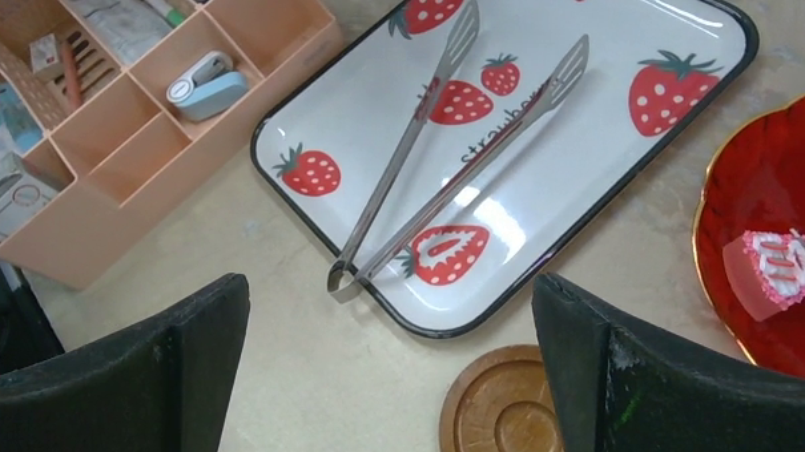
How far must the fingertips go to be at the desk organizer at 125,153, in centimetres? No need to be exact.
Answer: 37 centimetres
